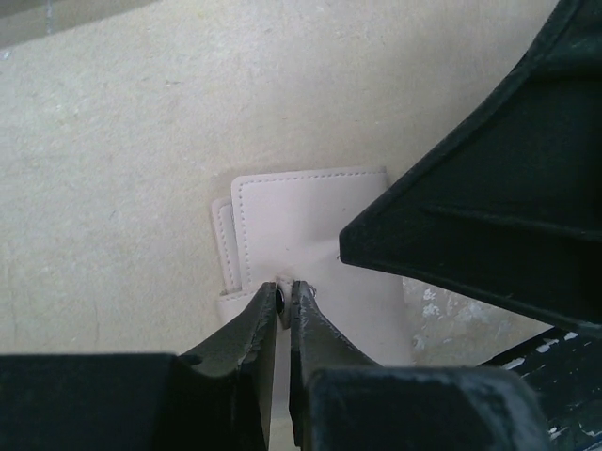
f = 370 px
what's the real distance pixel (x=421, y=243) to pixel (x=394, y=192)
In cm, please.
1.8 centimetres
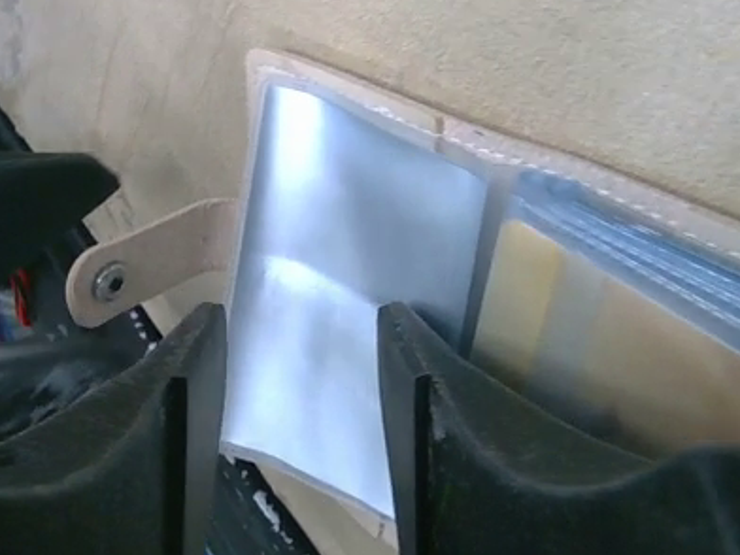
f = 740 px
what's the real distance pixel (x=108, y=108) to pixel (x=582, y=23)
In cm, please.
18.3 centimetres
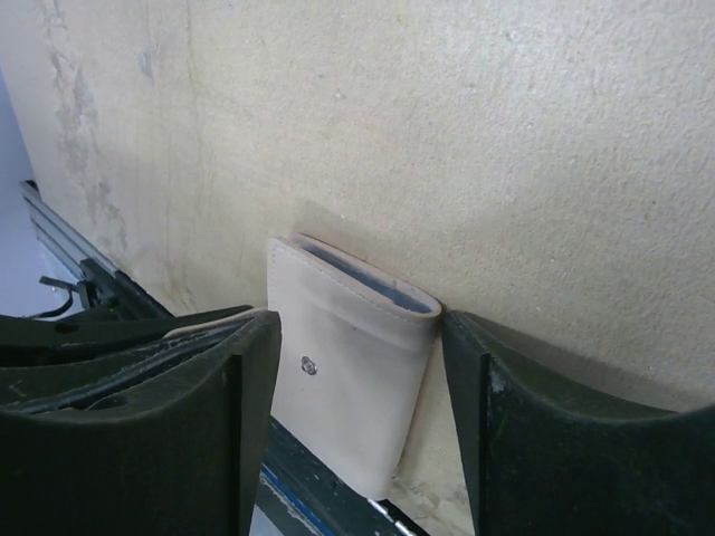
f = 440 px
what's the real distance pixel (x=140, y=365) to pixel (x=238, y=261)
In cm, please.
8.4 centimetres
